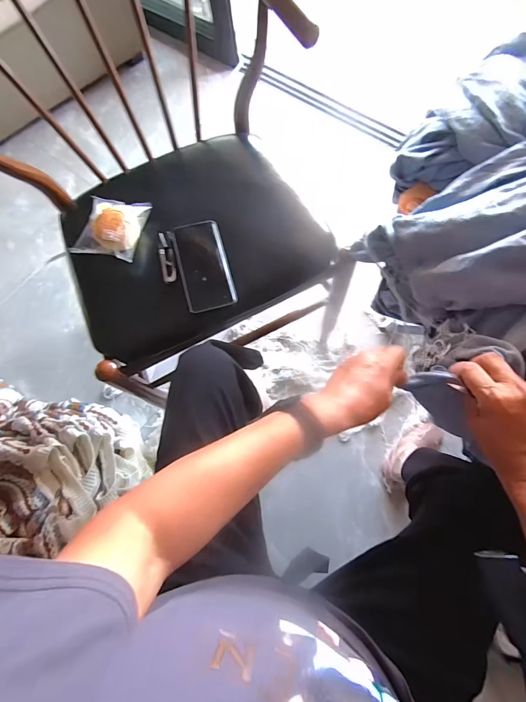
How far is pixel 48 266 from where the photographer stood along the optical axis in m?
1.104

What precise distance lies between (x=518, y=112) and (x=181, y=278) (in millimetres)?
486

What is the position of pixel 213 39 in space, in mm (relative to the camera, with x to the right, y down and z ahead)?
(-175, -1113, 1199)

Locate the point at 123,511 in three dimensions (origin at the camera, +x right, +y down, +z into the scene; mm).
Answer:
(-102, 117, 256)

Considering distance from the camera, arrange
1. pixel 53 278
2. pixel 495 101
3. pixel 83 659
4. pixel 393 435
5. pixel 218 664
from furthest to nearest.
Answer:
pixel 53 278
pixel 393 435
pixel 495 101
pixel 218 664
pixel 83 659

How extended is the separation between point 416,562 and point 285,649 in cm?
34.3

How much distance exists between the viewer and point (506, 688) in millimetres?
666

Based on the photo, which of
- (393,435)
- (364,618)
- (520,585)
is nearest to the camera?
(520,585)

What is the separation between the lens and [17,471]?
76.7 cm

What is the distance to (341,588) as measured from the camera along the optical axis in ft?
1.614

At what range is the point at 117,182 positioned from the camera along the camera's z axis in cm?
66.5

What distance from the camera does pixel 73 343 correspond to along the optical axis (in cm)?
98.4

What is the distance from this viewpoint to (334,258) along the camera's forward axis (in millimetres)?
589

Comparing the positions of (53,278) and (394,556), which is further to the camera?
(53,278)

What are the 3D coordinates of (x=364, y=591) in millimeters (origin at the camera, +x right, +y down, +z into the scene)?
(144, 336, 486)

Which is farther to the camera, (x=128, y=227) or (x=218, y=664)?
(x=128, y=227)

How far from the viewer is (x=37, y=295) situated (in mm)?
1080

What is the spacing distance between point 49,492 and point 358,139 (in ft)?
3.894

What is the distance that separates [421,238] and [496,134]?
15.2 cm

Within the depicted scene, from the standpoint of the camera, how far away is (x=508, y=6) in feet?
3.658

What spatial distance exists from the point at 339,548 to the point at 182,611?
631 mm

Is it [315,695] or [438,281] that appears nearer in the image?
[315,695]

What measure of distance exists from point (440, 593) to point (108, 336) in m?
0.600
